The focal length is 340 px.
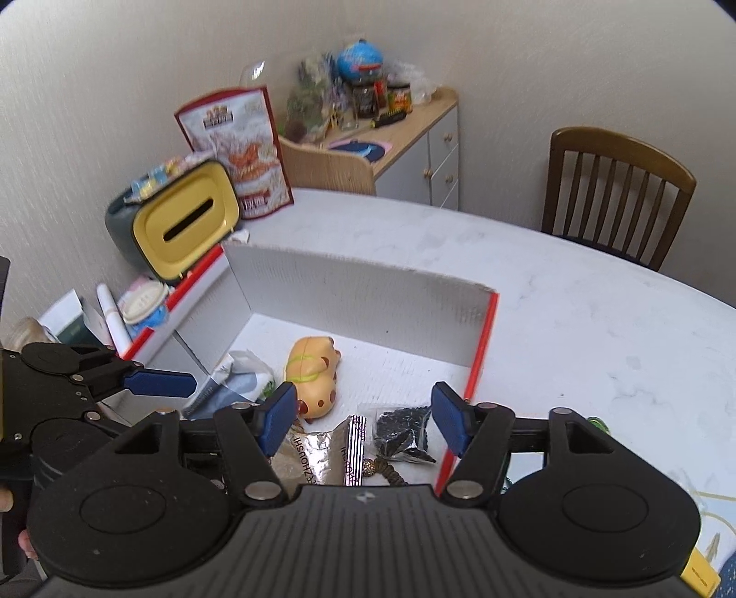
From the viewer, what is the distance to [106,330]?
41.1 centimetres

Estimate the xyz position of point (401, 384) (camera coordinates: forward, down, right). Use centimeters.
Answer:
(31.8, 7.3, 3.5)

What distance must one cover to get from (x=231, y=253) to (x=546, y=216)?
2.973 ft

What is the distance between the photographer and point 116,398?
234 millimetres

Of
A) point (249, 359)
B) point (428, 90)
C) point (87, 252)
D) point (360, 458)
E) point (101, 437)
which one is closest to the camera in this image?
point (101, 437)

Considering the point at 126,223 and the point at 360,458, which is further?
the point at 126,223

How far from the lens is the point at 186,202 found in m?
0.434

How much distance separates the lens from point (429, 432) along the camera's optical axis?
279mm

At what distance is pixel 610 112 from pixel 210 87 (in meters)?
1.020

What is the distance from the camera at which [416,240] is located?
46.3cm

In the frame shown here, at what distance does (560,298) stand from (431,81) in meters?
0.793

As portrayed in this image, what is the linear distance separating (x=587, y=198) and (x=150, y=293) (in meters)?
1.071

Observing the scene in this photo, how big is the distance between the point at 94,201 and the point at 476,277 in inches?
24.25

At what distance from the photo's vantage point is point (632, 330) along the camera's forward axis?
310 mm

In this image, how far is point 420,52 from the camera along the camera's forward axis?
821mm

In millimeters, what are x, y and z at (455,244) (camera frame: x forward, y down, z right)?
(447, -85, 122)

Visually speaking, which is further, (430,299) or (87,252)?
(87,252)

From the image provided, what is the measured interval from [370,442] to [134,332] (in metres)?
0.367

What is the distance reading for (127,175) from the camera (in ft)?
1.561

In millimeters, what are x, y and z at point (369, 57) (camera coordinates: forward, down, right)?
(801, -718, 14)

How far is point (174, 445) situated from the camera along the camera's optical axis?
0.066 m

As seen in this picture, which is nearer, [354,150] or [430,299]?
[430,299]

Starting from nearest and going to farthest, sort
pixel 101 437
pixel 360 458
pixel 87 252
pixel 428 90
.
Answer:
pixel 101 437
pixel 360 458
pixel 87 252
pixel 428 90
